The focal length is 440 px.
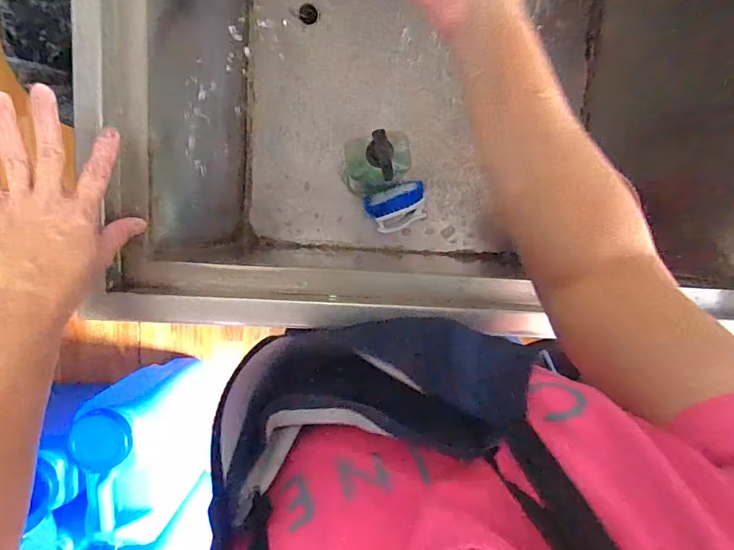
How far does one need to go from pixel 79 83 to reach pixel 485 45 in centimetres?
34.8

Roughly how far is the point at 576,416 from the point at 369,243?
2.098ft

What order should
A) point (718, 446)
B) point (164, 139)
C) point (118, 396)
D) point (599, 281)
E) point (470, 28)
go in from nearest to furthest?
point (718, 446)
point (599, 281)
point (470, 28)
point (164, 139)
point (118, 396)

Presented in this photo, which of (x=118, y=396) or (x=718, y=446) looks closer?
(x=718, y=446)

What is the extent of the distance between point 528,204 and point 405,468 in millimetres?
206

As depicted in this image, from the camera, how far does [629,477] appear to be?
18.8cm

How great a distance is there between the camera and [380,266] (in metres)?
0.84

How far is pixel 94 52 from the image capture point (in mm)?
389

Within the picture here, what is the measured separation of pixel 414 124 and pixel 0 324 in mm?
677

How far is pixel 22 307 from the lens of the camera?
1.067 feet

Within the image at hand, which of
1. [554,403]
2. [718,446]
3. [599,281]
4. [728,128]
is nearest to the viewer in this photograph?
[718,446]

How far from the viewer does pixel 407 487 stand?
0.771 feet

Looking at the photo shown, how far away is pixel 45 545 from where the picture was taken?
893mm

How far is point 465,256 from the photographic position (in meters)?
0.86

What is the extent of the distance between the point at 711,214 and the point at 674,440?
463 millimetres

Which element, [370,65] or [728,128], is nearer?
[728,128]

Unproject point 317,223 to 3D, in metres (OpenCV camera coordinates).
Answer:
(-0.093, -0.098, 0.841)

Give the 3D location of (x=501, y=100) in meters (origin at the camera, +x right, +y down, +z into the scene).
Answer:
(0.098, -0.127, 0.324)

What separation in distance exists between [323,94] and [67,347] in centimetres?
113.7

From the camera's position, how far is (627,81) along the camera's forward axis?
2.381 feet

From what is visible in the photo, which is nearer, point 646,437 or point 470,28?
point 646,437

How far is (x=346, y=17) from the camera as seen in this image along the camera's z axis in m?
0.82

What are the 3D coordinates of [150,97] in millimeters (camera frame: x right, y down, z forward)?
(-211, -173, 434)
